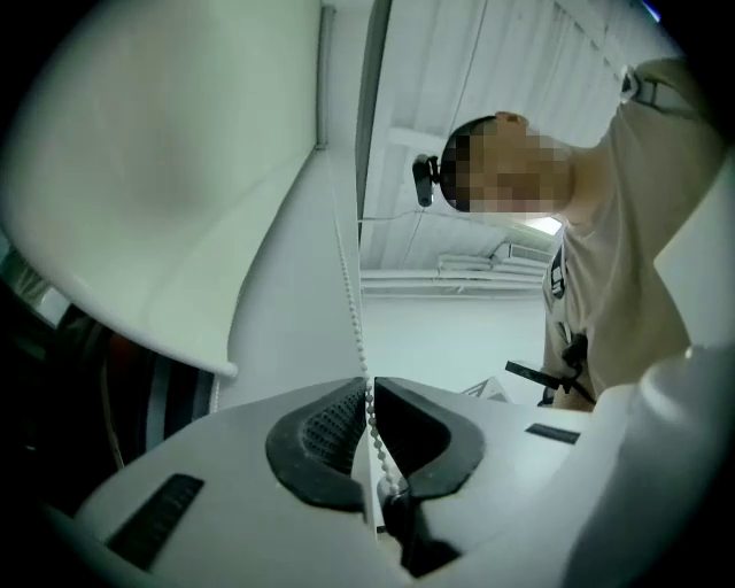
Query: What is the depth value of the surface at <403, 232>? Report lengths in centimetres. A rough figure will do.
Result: 177 centimetres or so.
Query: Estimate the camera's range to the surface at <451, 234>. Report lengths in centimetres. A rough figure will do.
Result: I'd estimate 182 centimetres.
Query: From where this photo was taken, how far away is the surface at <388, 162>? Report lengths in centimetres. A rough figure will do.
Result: I'd say 115 centimetres.
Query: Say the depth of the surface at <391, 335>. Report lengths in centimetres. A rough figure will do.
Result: Close to 191 centimetres.
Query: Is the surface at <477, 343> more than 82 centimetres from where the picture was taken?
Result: Yes
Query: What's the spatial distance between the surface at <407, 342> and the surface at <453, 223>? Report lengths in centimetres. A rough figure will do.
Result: About 141 centimetres.
